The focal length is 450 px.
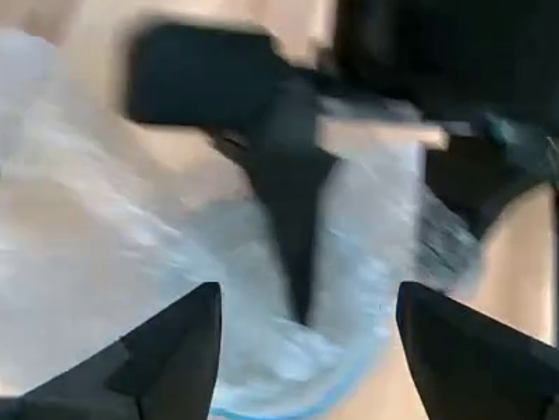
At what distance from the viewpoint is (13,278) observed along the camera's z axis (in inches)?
10.31

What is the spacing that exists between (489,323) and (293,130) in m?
0.083

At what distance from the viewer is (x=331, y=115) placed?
159 millimetres

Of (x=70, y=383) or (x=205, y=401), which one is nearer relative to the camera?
(x=70, y=383)

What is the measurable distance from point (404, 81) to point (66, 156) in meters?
0.230

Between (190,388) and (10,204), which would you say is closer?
(190,388)

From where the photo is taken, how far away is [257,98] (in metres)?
0.132

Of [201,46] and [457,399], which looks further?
[201,46]

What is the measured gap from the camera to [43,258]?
268 mm

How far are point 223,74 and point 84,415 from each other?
103mm

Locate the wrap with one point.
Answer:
(304,390)

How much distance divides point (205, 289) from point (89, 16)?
12.06 inches

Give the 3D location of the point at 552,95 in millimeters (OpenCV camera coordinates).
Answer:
(65, -27, 109)

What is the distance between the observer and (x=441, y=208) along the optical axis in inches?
7.85

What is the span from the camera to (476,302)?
0.301 m

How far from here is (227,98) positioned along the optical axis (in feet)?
0.426

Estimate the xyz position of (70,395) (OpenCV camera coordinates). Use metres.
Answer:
(-0.026, 0.023, 0.055)

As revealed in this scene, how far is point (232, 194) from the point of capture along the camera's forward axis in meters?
0.299
